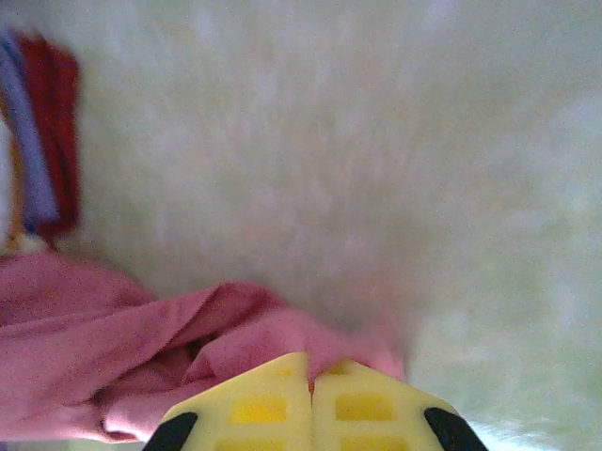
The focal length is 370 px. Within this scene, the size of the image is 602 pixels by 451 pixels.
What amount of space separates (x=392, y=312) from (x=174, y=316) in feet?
0.533

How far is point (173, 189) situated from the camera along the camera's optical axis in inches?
13.03

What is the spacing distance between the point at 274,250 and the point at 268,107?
108mm

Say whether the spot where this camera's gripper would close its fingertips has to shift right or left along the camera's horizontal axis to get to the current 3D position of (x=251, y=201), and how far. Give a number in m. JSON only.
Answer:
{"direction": "left", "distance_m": 0.043}

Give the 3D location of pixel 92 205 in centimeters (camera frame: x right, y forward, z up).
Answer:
(-22.8, 39.2, 2.2)

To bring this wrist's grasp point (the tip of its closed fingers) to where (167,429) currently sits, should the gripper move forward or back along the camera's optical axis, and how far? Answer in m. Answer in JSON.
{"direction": "back", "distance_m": 0.032}

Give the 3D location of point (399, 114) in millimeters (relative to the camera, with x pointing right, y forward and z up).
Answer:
(60, 229, 70)

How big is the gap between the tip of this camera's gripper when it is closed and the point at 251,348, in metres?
0.146

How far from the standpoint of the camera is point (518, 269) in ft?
0.680

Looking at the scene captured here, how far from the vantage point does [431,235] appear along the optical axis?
0.228 m

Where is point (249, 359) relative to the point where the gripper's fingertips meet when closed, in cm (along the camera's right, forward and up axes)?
(-3.5, 13.5, -4.7)

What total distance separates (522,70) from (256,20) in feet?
0.602

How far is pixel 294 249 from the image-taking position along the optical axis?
27.7cm

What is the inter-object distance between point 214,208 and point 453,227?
188 mm

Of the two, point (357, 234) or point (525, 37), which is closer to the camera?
point (525, 37)

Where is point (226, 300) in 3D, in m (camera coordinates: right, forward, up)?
(-0.061, 0.286, -0.058)

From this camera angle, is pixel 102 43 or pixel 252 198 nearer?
pixel 252 198

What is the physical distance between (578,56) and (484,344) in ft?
0.540

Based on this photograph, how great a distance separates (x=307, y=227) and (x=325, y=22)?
14.1 cm

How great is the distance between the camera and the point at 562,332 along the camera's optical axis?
0.200m

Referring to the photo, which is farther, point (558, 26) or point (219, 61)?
point (219, 61)

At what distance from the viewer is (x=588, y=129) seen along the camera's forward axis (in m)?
0.185

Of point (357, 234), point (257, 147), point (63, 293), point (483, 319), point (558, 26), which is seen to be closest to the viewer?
point (558, 26)

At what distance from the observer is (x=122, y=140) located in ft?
1.169

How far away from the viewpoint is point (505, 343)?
8.47 inches

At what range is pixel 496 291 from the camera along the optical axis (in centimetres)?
21.4

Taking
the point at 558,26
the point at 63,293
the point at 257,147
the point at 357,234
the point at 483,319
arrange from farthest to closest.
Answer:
the point at 63,293, the point at 257,147, the point at 357,234, the point at 483,319, the point at 558,26
